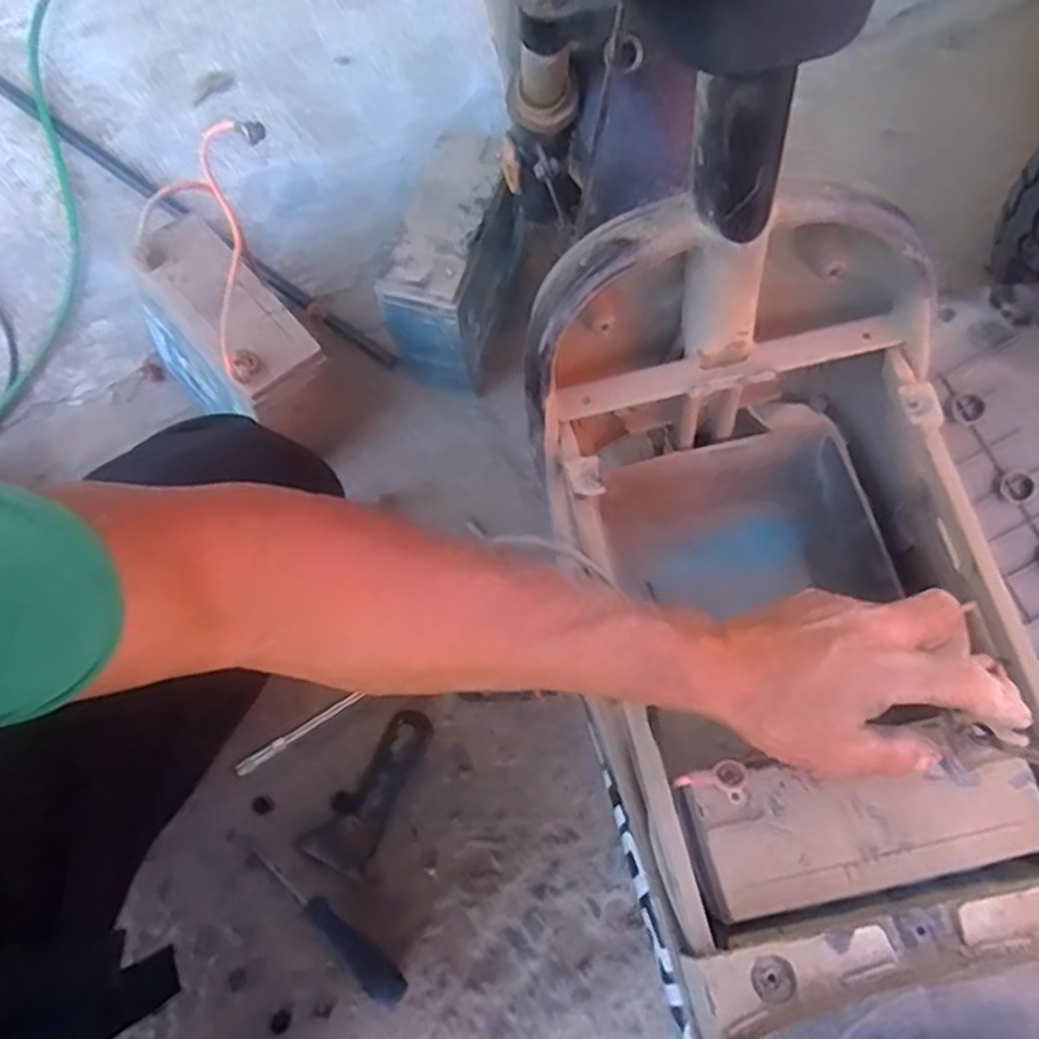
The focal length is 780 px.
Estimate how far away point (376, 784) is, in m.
0.66
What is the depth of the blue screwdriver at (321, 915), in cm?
64.5
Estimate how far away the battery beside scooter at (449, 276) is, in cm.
76.8
